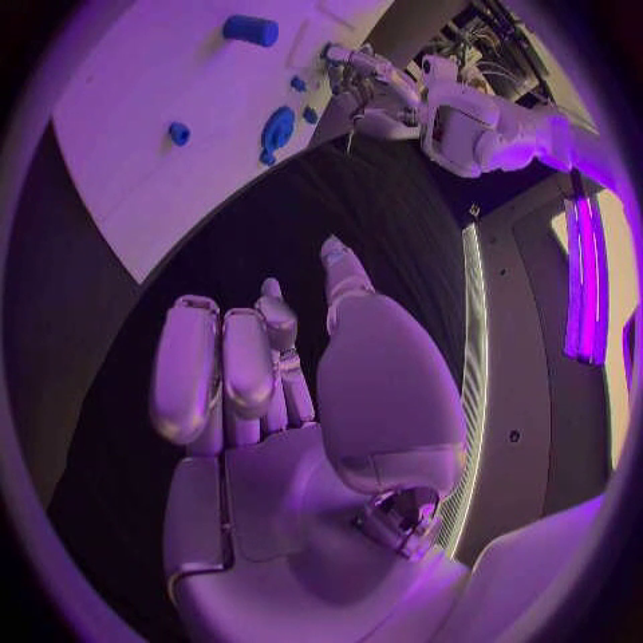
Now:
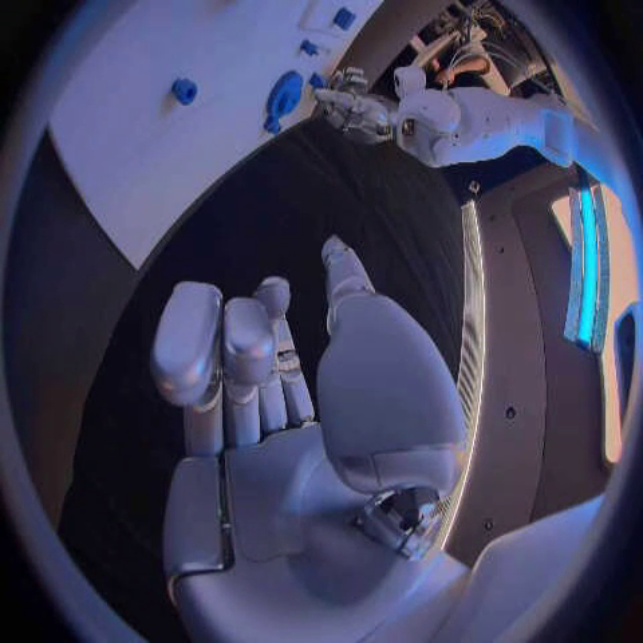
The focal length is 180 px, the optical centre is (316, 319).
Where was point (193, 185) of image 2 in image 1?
[192, 212]
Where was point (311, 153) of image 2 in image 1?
[312, 181]
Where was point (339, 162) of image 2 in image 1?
[339, 190]
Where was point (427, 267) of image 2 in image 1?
[428, 292]
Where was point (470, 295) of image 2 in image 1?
[472, 320]
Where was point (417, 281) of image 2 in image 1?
[416, 307]
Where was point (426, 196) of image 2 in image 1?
[426, 221]
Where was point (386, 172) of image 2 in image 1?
[386, 199]
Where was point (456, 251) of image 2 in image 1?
[457, 275]
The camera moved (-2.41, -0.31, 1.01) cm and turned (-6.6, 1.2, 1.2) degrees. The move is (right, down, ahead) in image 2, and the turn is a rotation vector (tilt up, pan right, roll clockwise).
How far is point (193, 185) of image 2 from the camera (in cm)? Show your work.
In image 1: (192, 212)
Lens distortion: too large to triangulate
Depth ≈ 16.1 cm
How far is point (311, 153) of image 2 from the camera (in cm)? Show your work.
In image 1: (312, 181)
Lens distortion: too large to triangulate
Depth ≈ 68.6 cm
